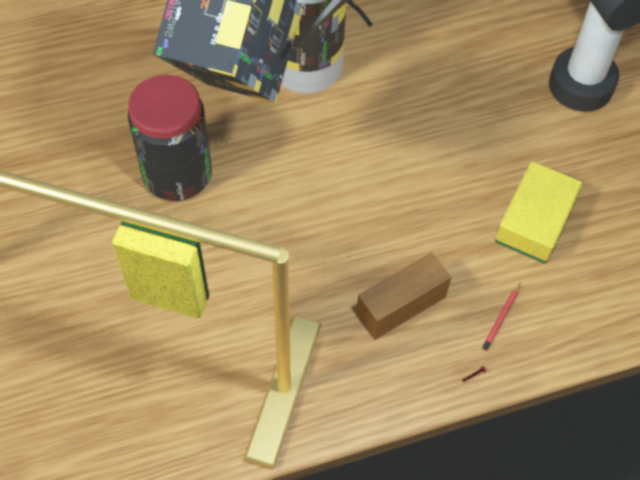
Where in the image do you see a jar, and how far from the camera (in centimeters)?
(170, 137), 105.7 centimeters

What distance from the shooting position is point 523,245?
44.17 inches

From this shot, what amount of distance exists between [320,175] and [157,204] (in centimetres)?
18.6

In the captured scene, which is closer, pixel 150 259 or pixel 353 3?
pixel 150 259

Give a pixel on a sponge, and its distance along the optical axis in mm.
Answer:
(538,212), 1119 mm

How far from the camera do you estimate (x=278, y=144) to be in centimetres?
120.3

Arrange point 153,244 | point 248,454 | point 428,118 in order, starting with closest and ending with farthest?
point 153,244, point 248,454, point 428,118

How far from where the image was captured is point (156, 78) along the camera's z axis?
1.08 meters

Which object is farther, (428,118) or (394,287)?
(428,118)

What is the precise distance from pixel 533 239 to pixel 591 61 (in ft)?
0.75

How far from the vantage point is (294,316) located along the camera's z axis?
1.08m

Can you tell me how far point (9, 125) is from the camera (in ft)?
3.97

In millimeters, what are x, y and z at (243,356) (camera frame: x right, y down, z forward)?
(-79, 120, 1074)

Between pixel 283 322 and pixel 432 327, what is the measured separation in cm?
25.0

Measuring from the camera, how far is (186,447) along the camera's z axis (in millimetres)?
1026

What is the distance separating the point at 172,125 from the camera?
41.32 inches

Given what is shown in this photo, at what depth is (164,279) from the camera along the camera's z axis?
0.85m

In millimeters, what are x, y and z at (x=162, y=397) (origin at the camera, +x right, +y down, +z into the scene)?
(-159, 159, 1050)

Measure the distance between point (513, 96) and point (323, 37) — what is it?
248 millimetres
